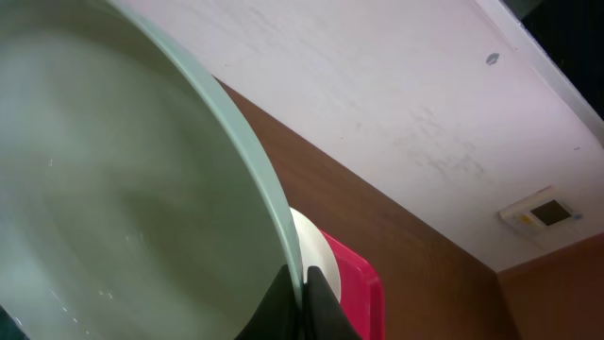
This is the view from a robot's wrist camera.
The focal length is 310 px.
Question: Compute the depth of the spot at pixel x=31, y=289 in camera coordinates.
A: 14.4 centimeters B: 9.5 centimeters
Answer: A

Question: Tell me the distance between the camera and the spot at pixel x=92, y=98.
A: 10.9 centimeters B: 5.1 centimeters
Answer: A

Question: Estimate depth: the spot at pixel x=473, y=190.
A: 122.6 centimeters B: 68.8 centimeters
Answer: B

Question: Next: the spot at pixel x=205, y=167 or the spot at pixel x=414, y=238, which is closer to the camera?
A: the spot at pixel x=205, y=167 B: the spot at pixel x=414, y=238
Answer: A

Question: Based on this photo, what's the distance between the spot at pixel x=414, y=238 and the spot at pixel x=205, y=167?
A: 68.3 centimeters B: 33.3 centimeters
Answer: A

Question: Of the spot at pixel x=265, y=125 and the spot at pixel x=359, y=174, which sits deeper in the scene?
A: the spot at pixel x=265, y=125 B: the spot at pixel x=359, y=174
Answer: B

